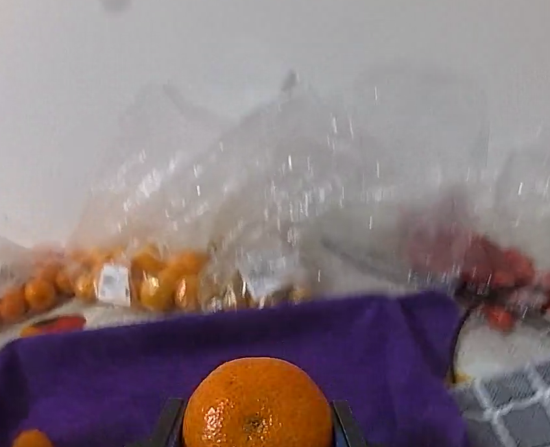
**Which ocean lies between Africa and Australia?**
The Indian Ocean

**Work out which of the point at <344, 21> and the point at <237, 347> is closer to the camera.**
The point at <237, 347>.

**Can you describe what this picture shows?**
An orange citrus fruit sits between gripper fingers in front of a purple cloth, with clear plastic bags of orange and red produce behind it against a pale wall.

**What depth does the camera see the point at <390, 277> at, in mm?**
316 mm.

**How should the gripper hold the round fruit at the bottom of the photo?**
Close on it gently from both sides so the skin isn't bruised or split.

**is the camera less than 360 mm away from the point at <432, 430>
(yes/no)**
Yes.

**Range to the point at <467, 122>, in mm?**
244 mm.

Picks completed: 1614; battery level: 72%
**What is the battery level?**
72%

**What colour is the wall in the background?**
Plain white or pale grey

